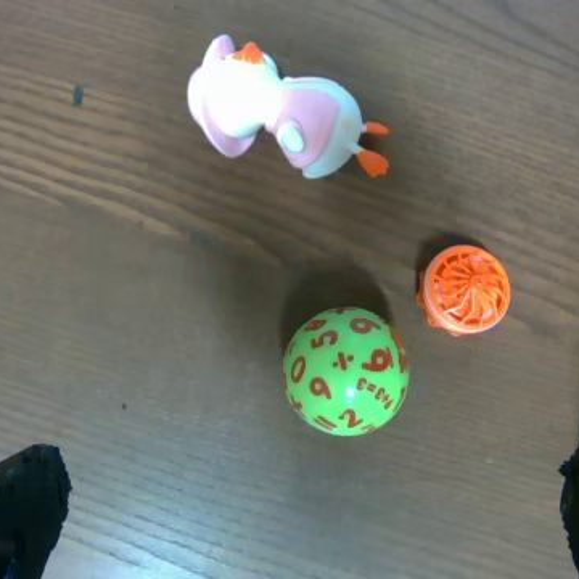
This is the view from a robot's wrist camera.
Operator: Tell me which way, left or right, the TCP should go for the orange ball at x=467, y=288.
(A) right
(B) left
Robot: A
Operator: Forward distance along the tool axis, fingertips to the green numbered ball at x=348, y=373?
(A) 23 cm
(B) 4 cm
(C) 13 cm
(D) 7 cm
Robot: C
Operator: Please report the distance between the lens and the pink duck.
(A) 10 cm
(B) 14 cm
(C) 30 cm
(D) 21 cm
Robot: C
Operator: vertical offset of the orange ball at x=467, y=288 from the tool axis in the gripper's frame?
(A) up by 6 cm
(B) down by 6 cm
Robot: B
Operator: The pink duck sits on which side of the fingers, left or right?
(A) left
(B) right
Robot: A
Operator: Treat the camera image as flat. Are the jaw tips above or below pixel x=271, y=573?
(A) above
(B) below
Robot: A
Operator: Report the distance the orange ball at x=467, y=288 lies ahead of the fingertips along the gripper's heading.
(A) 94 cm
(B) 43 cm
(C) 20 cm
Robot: C
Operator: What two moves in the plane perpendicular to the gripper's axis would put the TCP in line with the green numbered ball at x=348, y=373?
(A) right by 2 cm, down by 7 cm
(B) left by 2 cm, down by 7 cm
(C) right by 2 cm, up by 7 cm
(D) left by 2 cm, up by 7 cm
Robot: A
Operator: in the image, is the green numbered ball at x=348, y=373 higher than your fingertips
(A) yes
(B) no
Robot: A
